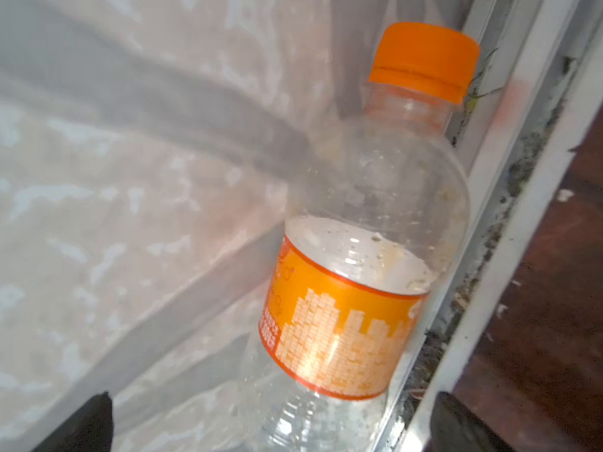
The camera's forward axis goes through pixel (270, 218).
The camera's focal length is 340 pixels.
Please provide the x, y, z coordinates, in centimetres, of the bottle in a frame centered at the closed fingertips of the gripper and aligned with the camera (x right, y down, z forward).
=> (3.9, -4.8, 1.4)
